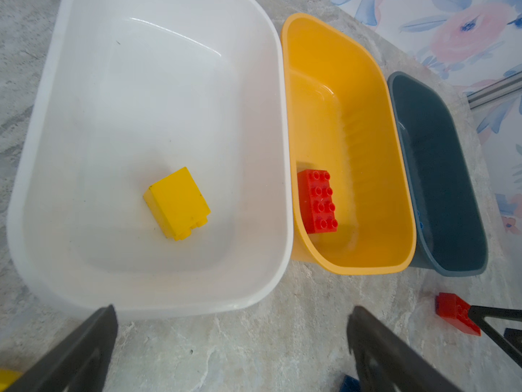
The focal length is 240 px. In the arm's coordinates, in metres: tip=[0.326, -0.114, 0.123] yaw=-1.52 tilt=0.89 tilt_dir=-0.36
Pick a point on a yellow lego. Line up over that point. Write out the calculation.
Yellow lego: at (178, 205)
Where the gripper would land: (192, 306)
Error right in the image ≈ -0.003 m
Error up in the image ≈ 0.058 m
Image right, in the arm's axes = (cos(yaw), sin(yaw)) = (cos(-1.52), sin(-1.52)) = (0.051, -0.999)
Image up, in the arm's axes = (-sin(yaw), cos(yaw)) = (0.999, 0.051)
Move = error right × image right + error up × image up = -0.003 × (0.051, -0.999) + 0.058 × (0.999, 0.051) = (0.058, 0.006) m
New position = tip + move = (0.326, -0.114) + (0.058, 0.006) = (0.384, -0.108) m
Length of the move = √(0.058² + 0.006²) = 0.058 m
Already lined up (within 0.02 m)? 0.058 ≥ 0.02, so no
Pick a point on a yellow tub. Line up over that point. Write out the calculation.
Yellow tub: at (342, 124)
Where the gripper would land: (192, 306)
Error right in the image ≈ 0.226 m
Error up in the image ≈ 0.194 m
Image right, in the arm's axes = (cos(yaw), sin(yaw)) = (cos(-1.52), sin(-1.52)) = (0.051, -0.999)
Image up, in the arm's axes = (-sin(yaw), cos(yaw)) = (0.999, 0.051)
Move = error right × image right + error up × image up = 0.226 × (0.051, -0.999) + 0.194 × (0.999, 0.051) = (0.205, -0.216) m
New position = tip + move = (0.326, -0.114) + (0.205, -0.216) = (0.531, -0.330) m
Length of the move = √(0.205² + (-0.216)²) = 0.298 m
Already lined up (within 0.02 m)? 0.298 ≥ 0.02, so no
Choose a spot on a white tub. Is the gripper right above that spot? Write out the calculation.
White tub: at (161, 94)
Where the gripper would land: (192, 306)
Error right in the image ≈ -0.018 m
Error up in the image ≈ 0.161 m
Image right, in the arm's axes = (cos(yaw), sin(yaw)) = (cos(-1.52), sin(-1.52)) = (0.051, -0.999)
Image up, in the arm's axes = (-sin(yaw), cos(yaw)) = (0.999, 0.051)
Move = error right × image right + error up × image up = -0.018 × (0.051, -0.999) + 0.161 × (0.999, 0.051) = (0.160, 0.026) m
New position = tip + move = (0.326, -0.114) + (0.160, 0.026) = (0.486, -0.088) m
Length of the move = √(0.160² + 0.026²) = 0.162 m
Lined up (within 0.02 m)? 0.162 ≥ 0.02, so no
